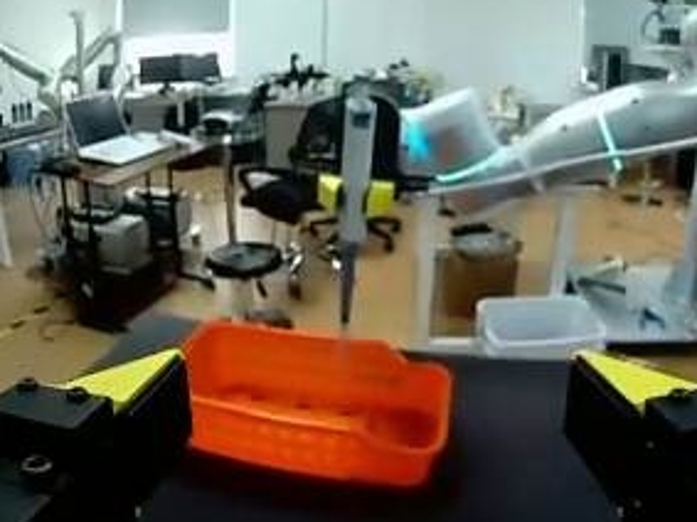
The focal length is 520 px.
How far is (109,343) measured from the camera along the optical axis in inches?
81.40

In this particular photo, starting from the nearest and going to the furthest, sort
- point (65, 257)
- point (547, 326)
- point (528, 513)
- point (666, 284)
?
point (528, 513) < point (547, 326) < point (666, 284) < point (65, 257)

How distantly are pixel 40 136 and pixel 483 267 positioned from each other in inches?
104.34

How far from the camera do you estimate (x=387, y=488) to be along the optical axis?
494mm

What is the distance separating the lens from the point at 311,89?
14.847 feet

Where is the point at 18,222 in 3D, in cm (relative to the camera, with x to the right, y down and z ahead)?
(-249.2, -17.9, 338.4)

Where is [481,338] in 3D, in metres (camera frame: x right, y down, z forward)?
(0.455, 0.279, 1.766)

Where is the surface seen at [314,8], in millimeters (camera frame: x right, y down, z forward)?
(-380, -2588, 4945)

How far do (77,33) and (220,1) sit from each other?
3006 millimetres

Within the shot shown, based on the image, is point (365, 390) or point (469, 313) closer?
point (365, 390)

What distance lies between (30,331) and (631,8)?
5.627 m

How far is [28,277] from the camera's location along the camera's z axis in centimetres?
259.2

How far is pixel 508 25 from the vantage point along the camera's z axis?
15.068ft

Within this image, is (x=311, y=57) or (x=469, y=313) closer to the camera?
(x=469, y=313)

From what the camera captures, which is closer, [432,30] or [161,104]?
[432,30]

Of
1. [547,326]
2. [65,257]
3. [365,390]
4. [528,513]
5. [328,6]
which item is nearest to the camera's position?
[528,513]

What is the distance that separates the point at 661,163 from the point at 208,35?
5.033 metres

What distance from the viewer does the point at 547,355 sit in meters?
1.593

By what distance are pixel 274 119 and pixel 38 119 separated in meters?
1.776

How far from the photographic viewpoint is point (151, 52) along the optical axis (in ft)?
18.190

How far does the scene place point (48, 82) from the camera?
2.321 metres

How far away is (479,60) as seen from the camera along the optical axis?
15.634 ft

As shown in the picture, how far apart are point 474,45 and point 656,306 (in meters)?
3.540
